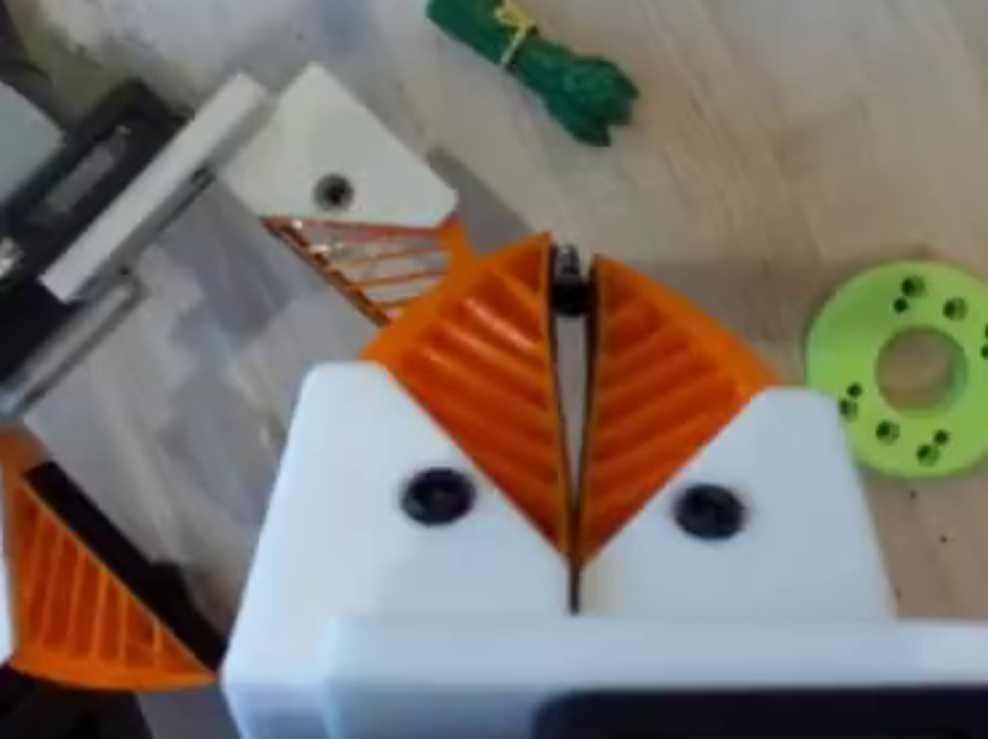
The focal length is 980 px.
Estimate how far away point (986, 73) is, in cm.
42.6
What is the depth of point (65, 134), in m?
0.24
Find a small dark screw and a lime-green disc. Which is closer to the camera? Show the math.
Small dark screw: pixel (439, 497), depth ≈ 13.9 cm
Lime-green disc: pixel (919, 444), depth ≈ 40.9 cm
Depths: 13.9 < 40.9
Answer: small dark screw
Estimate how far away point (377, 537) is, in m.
0.13
